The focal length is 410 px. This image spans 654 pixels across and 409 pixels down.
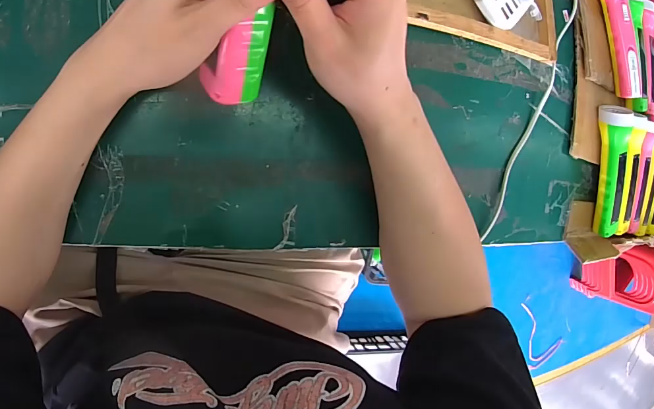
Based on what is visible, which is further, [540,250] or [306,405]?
[540,250]

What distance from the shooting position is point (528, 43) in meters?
0.351

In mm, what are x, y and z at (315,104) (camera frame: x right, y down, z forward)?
(-7, -79, 320)

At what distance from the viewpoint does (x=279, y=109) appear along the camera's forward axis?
306 mm

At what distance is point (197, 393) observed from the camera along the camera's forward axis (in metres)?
0.218

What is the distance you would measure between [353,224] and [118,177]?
0.201 metres

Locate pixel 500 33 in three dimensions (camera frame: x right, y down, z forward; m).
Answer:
(0.177, -0.155, 0.338)

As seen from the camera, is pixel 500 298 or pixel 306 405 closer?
pixel 306 405

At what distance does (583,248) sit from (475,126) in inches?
10.00

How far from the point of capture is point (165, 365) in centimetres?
24.2

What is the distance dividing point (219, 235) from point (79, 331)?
0.210 metres

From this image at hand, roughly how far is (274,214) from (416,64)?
0.182m

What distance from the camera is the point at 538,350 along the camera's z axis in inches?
66.46

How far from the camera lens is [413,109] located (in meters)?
0.263

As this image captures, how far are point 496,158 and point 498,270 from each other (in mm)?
1205

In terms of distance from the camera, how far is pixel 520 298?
5.012ft

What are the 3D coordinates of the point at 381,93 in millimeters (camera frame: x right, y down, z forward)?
(35, -65, 237)

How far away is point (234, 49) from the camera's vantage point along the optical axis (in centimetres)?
21.6

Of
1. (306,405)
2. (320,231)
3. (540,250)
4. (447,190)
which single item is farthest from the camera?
(540,250)

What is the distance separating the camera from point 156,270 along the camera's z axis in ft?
1.372

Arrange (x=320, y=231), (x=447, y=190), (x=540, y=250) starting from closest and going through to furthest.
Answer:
1. (x=447, y=190)
2. (x=320, y=231)
3. (x=540, y=250)

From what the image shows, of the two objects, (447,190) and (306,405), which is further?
(447,190)

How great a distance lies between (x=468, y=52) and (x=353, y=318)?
1.275ft
